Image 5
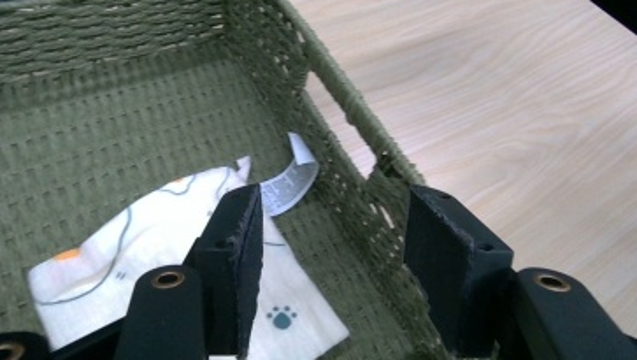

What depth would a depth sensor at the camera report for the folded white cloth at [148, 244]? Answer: 236 millimeters
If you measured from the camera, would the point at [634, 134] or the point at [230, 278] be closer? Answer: The point at [230, 278]
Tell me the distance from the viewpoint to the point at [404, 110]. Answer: 373 millimeters
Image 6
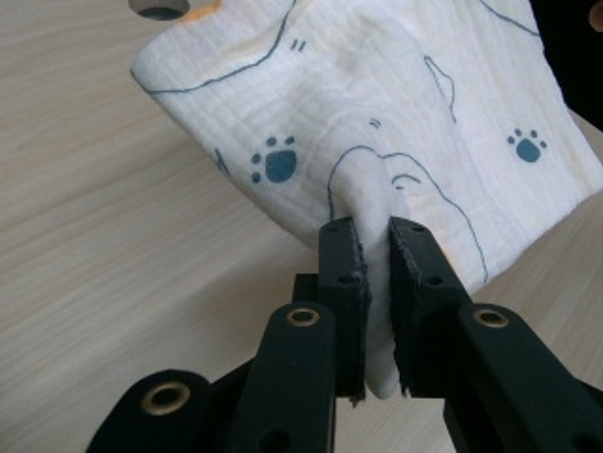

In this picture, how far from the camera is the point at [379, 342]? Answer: 94 millimeters
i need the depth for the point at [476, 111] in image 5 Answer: 389 millimeters
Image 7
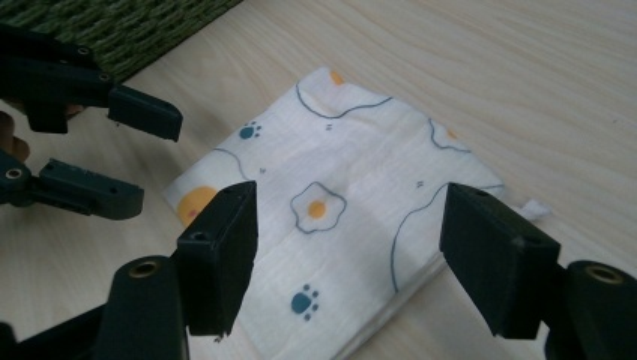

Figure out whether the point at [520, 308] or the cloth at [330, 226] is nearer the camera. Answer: The point at [520, 308]
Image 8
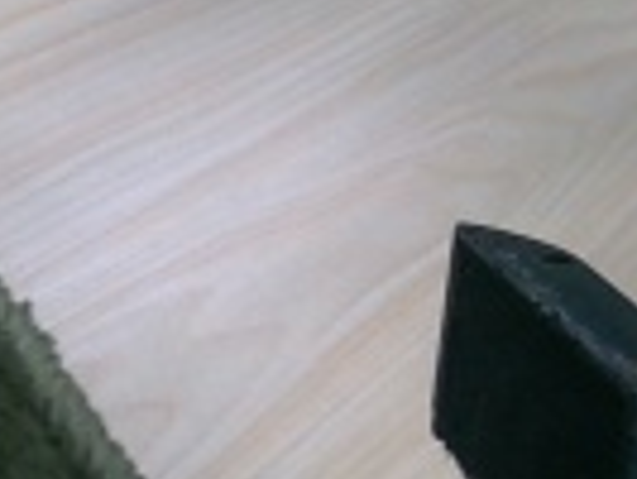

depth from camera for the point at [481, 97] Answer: 368 millimeters
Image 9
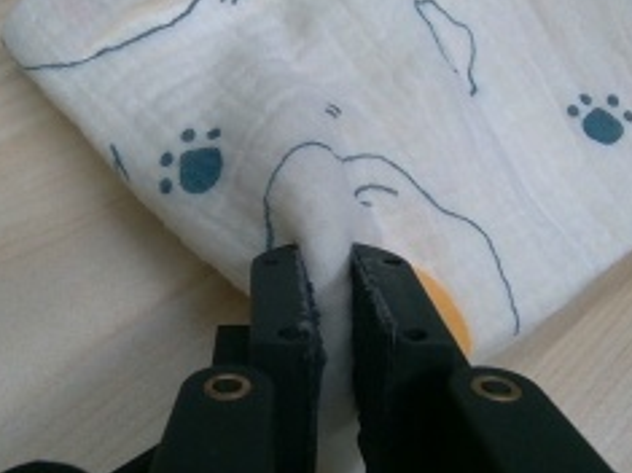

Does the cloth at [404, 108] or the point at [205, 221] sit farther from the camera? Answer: The cloth at [404, 108]
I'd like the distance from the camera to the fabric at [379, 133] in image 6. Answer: 119 millimeters
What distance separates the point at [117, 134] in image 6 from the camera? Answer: 281 millimeters
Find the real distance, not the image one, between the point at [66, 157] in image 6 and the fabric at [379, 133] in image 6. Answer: 224 millimeters
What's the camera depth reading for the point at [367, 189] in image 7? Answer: 179 millimeters
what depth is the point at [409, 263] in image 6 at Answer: 82 millimeters
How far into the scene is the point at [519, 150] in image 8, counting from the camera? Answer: 361 millimeters
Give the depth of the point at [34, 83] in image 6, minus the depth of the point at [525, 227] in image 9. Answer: 166 millimeters
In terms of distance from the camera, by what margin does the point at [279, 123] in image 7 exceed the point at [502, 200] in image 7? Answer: 41 millimeters
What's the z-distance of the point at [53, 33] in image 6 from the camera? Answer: 321 millimeters
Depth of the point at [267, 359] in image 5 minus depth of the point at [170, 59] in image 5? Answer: -124 millimeters
